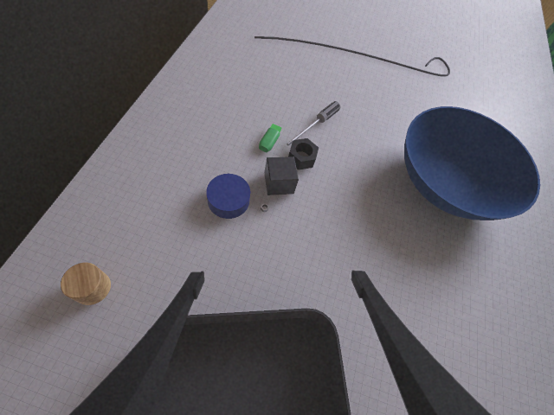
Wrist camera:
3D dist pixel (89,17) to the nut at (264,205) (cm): 58.3
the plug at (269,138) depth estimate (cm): 45.9
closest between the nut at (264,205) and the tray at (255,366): tray
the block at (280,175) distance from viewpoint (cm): 40.3
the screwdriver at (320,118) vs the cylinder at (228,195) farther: screwdriver
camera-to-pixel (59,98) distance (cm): 65.0
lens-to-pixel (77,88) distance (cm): 68.7
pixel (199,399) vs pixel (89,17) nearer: pixel (199,399)
